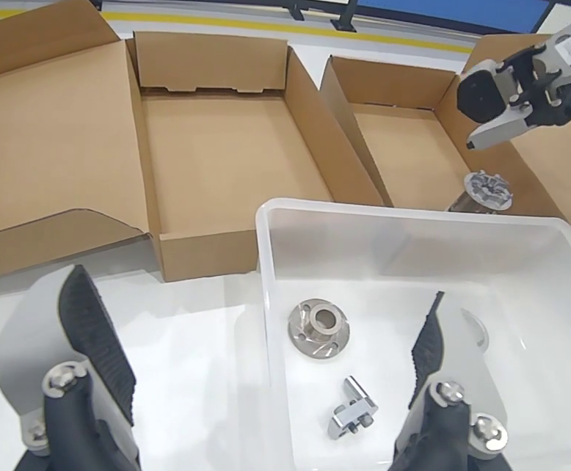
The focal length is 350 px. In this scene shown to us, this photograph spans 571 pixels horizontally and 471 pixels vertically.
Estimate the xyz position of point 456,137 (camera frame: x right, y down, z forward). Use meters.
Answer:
(0.243, -0.138, 0.544)

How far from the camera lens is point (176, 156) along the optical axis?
0.417 m

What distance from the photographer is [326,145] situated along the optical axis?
42.7 cm

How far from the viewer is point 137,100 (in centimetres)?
41.6

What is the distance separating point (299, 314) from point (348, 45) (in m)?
2.067

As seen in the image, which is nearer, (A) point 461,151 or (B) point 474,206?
(B) point 474,206

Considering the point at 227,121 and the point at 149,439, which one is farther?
the point at 227,121

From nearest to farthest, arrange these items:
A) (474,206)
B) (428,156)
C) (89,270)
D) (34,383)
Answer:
(34,383) < (89,270) < (474,206) < (428,156)

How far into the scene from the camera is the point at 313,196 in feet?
1.376

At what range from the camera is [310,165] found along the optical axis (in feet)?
1.487

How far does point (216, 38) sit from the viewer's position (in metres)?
0.463

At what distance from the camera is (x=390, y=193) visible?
1.493ft

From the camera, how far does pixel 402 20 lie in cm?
238.1

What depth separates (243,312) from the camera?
318 mm

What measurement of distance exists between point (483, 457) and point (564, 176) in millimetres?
477

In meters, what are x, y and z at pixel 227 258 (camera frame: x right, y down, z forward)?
(-0.052, 0.021, 0.318)

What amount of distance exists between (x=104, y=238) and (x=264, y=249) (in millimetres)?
123

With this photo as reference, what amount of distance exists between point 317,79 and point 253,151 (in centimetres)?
21.7

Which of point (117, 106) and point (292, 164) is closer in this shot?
point (117, 106)

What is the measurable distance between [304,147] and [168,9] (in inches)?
75.07

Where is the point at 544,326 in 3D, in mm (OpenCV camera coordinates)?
(262, 92, 366)

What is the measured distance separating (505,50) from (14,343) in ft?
2.270

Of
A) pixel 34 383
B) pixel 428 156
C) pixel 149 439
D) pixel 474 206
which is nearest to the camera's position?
pixel 34 383
